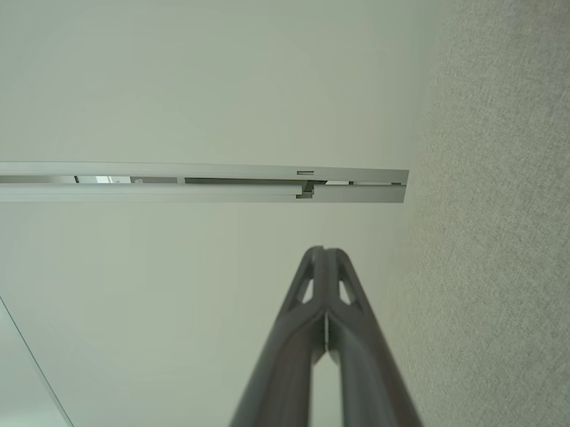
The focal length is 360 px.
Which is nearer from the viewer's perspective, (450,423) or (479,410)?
(479,410)

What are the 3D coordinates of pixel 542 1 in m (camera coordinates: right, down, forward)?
(0.138, -0.114, 0.180)

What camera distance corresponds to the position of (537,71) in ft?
0.602

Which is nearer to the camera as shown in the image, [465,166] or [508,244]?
[508,244]

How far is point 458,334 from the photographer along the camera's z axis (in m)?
0.270

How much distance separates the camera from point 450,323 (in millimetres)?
282

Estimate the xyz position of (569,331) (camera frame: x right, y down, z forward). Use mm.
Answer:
(135, 56, 155)

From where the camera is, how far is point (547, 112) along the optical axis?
174mm

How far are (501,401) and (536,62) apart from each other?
202mm

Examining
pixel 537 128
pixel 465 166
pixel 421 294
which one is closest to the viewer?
pixel 537 128

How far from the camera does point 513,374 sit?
0.644 ft

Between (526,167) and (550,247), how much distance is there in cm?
4.8

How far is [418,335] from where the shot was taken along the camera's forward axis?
1.208ft

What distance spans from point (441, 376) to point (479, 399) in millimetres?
64

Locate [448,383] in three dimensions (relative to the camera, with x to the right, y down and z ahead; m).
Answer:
(0.136, 0.142, 0.282)

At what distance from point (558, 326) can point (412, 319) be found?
0.239 metres

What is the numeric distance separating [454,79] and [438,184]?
90 mm

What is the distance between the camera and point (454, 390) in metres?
0.271

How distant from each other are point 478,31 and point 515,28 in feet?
0.170

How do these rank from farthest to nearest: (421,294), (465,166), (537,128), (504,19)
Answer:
(421,294)
(465,166)
(504,19)
(537,128)

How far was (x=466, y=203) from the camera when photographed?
0.853ft

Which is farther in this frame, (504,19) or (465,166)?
(465,166)

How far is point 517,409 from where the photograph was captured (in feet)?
0.627
